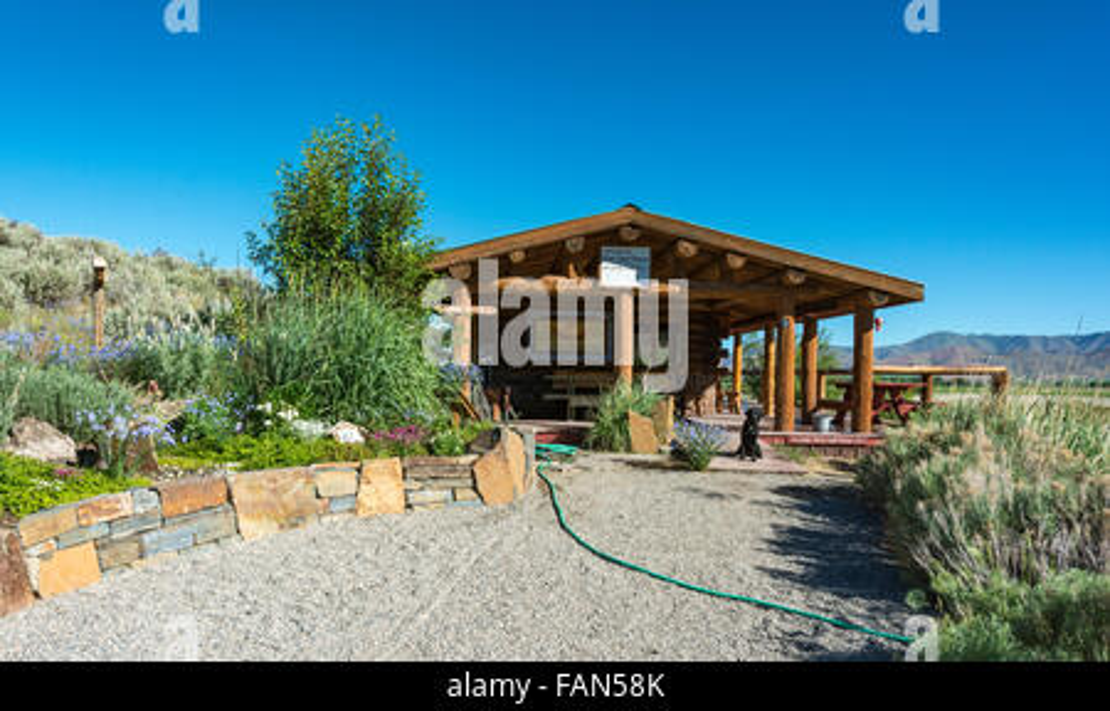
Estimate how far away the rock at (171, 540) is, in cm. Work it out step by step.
Opposite edges: (143, 545), (194, 536)
Real size ~ 31.9 cm
Size in pixels = sqrt((194 - 143)**2 + (545 - 536)**2) = 52 px
Focal length ~ 560 px
Distance = focal length * real size / size in pixels = 560 * 31.9 / 52 = 343.5 cm
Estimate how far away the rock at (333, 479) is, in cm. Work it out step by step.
Opposite edges: (314, 481), (358, 481)
Real size ~ 33.7 cm
Size in pixels = 358 - 314 = 44 px
Distance = focal length * real size / size in pixels = 560 * 33.7 / 44 = 428.9 cm
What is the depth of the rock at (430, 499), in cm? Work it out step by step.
Opposite edges: (406, 498), (453, 497)
Real size ~ 38.8 cm
Size in pixels = sqrt((453 - 406)**2 + (498 - 497)**2) = 47 px
Distance = focal length * real size / size in pixels = 560 * 38.8 / 47 = 462.3 cm
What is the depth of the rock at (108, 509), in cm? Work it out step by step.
Opposite edges: (77, 514), (132, 502)
Real size ~ 32.1 cm
Size in pixels = sqrt((132 - 77)**2 + (514 - 502)**2) = 56 px
Distance = focal length * real size / size in pixels = 560 * 32.1 / 56 = 321.0 cm
